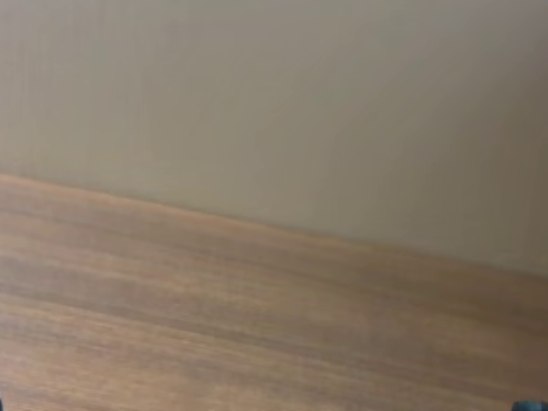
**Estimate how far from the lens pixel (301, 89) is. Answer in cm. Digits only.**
58.5

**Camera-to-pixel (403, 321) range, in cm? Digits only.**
49.4

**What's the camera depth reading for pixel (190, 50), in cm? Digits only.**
57.4

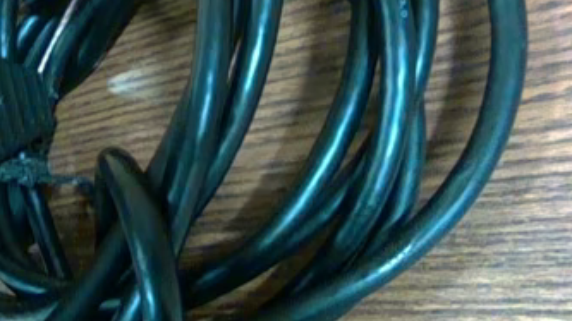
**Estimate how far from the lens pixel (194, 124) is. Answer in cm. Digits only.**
9.7

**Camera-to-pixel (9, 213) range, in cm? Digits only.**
13.1

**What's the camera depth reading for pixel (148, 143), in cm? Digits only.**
13.5

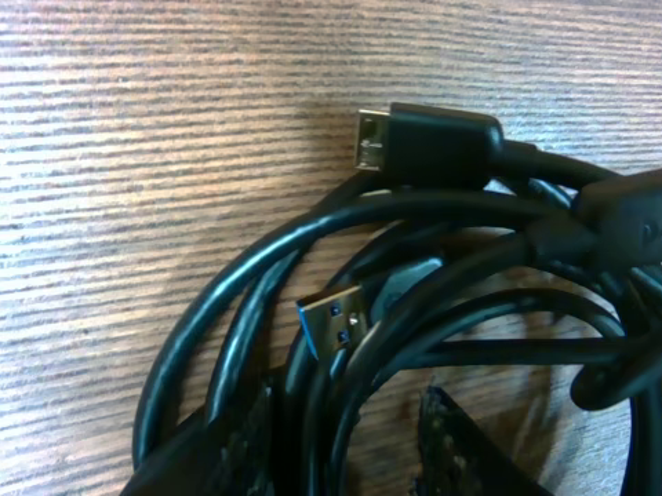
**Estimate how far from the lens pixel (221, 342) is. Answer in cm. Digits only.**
9.6

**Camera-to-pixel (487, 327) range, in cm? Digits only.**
11.6

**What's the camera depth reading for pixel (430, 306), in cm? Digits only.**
8.7

